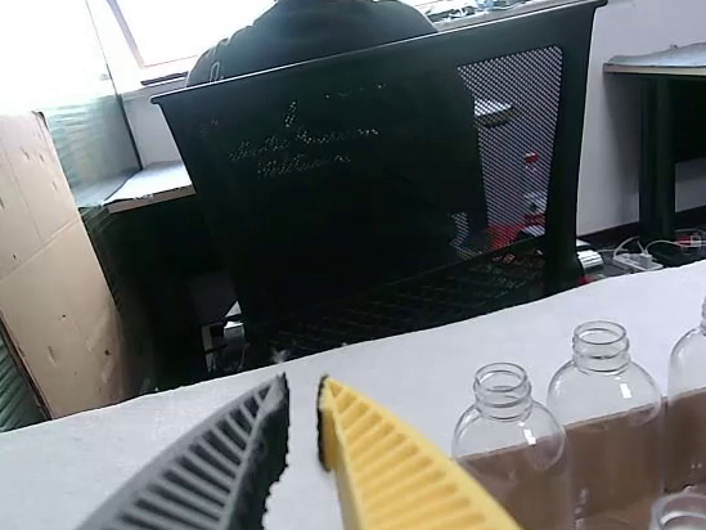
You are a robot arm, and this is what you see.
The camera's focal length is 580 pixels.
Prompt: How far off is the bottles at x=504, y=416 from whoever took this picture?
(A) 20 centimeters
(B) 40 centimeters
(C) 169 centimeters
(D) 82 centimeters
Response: (A)

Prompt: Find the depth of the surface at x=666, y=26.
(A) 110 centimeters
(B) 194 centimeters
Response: (B)

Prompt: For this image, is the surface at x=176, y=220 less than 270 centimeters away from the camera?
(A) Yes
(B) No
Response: (A)

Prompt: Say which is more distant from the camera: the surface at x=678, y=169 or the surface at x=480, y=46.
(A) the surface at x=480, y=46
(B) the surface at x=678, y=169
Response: (B)

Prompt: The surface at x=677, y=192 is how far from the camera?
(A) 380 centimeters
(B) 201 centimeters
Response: (B)

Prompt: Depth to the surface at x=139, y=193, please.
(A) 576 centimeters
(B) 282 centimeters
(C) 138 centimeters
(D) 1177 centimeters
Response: (C)

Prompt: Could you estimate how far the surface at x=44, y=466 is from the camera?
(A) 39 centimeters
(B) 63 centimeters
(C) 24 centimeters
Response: (A)

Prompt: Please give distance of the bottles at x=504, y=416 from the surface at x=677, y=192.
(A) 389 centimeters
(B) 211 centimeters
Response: (B)

